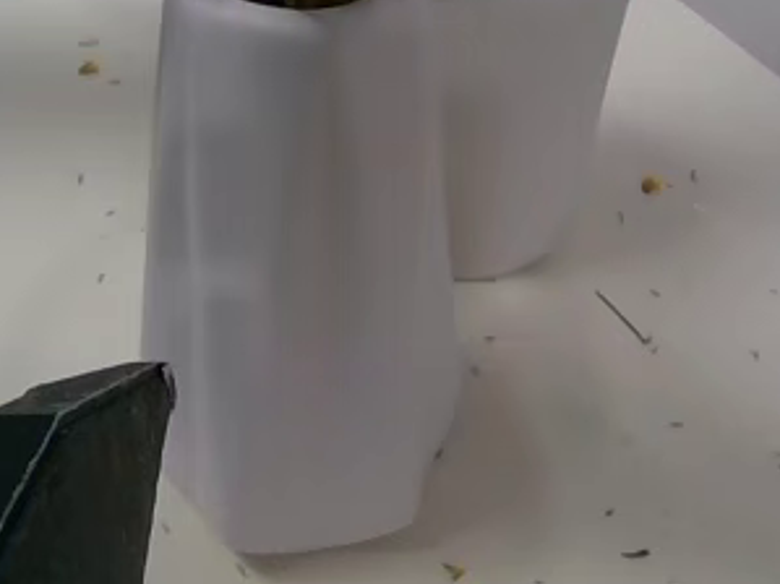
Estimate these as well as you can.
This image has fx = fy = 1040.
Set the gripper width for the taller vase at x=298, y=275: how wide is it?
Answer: Probably around 5.7 cm.
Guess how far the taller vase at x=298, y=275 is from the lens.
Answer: Roughly 18.0 cm.
